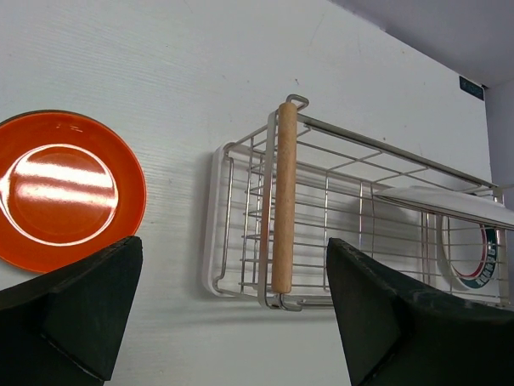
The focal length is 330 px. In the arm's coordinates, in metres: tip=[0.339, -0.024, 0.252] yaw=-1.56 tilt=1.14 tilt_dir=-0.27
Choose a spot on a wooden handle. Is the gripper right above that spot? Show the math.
Wooden handle: pixel (285, 186)
Where the gripper would land: (122, 256)
Offset right in the image ≈ 0.078 m
Offset up in the image ≈ 0.048 m
Image right, in the arm's axes = (cos(yaw), sin(yaw)) = (cos(-1.56), sin(-1.56)) = (0.011, -1.000)
Image up, in the arm's axes = (-sin(yaw), cos(yaw)) = (1.000, 0.011)
Move = offset right × image right + offset up × image up = 0.078 × (0.011, -1.000) + 0.048 × (1.000, 0.011) = (0.049, -0.077) m
Target = tip + move = (0.339, -0.024) + (0.049, -0.077) = (0.388, -0.101) m
Distance to move = √(0.049² + (-0.077)²) = 0.091 m
Lined up (within 0.02 m)? 0.091 ≥ 0.02, so no
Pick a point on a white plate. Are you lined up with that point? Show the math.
White plate: pixel (468, 207)
Where the gripper would land: (122, 256)
Offset right in the image ≈ 0.324 m
Offset up in the image ≈ 0.055 m
Image right, in the arm's axes = (cos(yaw), sin(yaw)) = (cos(-1.56), sin(-1.56)) = (0.011, -1.000)
Image up, in the arm's axes = (-sin(yaw), cos(yaw)) = (1.000, 0.011)
Move = offset right × image right + offset up × image up = 0.324 × (0.011, -1.000) + 0.055 × (1.000, 0.011) = (0.059, -0.323) m
Target = tip + move = (0.339, -0.024) + (0.059, -0.323) = (0.398, -0.347) m
Distance to move = √(0.059² + (-0.323)²) = 0.328 m
Lined up (within 0.02 m)? 0.328 ≥ 0.02, so no
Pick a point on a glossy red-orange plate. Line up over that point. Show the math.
Glossy red-orange plate: pixel (62, 195)
Where the gripper would land: (122, 256)
Offset right in the image ≈ -0.062 m
Offset up in the image ≈ 0.058 m
Image right, in the arm's axes = (cos(yaw), sin(yaw)) = (cos(-1.56), sin(-1.56)) = (0.011, -1.000)
Image up, in the arm's axes = (-sin(yaw), cos(yaw)) = (1.000, 0.011)
Move = offset right × image right + offset up × image up = -0.062 × (0.011, -1.000) + 0.058 × (1.000, 0.011) = (0.057, 0.063) m
Target = tip + move = (0.339, -0.024) + (0.057, 0.063) = (0.396, 0.039) m
Distance to move = √(0.057² + 0.063²) = 0.085 m
Lined up to begin with (within 0.02 m)? 0.085 ≥ 0.02, so no
